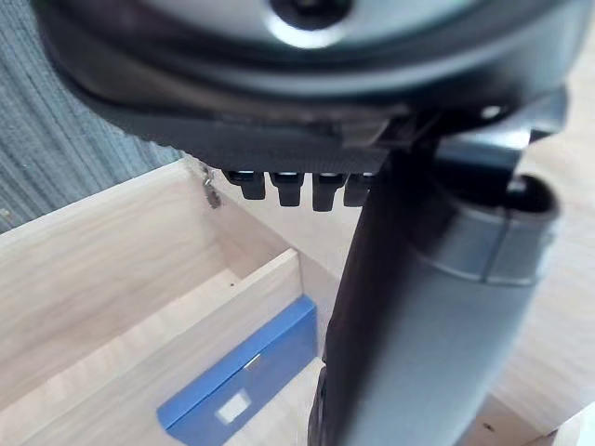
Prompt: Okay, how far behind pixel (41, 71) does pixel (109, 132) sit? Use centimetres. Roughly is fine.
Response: 11

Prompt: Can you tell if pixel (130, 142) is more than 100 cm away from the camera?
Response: no

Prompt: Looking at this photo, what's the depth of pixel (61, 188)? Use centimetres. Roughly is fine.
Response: 56

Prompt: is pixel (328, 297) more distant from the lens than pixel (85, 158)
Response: no

